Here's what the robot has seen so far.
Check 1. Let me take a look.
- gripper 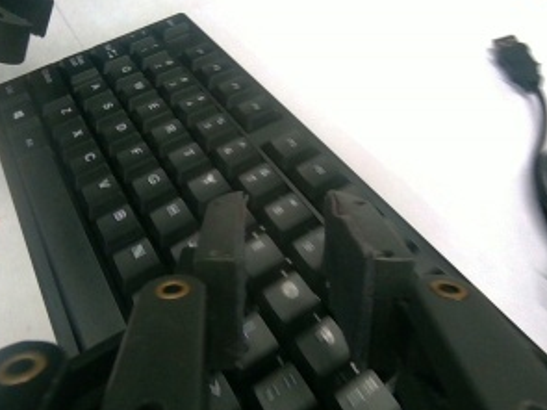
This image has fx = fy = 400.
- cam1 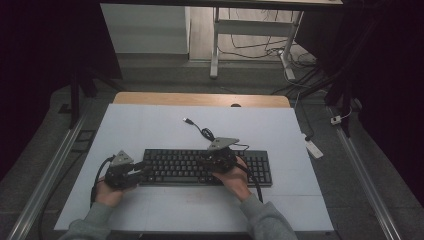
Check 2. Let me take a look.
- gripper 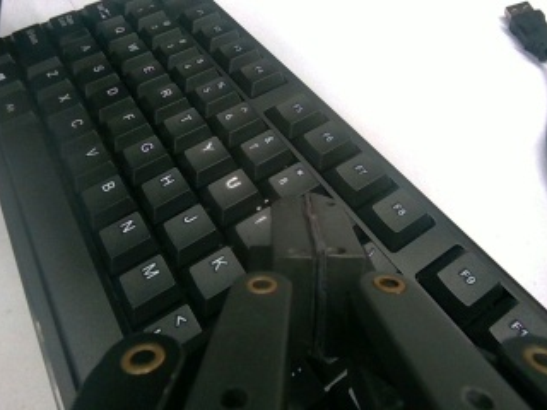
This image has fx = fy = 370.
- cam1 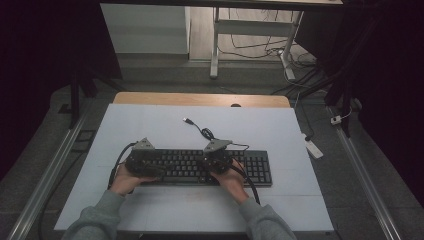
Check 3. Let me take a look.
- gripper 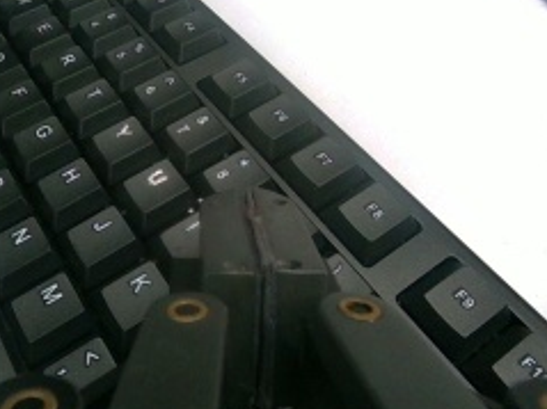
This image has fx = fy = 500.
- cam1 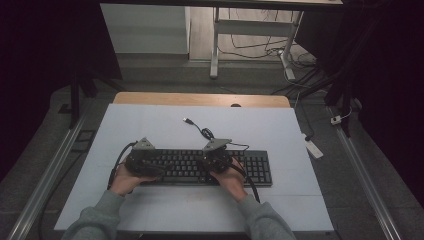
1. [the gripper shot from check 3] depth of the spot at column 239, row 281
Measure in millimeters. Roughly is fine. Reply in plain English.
About 75 mm from the camera.
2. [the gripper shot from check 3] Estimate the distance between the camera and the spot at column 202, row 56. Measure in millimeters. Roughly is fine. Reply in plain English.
161 mm.
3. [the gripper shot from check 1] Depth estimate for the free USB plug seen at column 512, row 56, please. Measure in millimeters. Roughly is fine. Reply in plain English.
237 mm or so.
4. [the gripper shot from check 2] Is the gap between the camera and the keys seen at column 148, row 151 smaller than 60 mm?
No
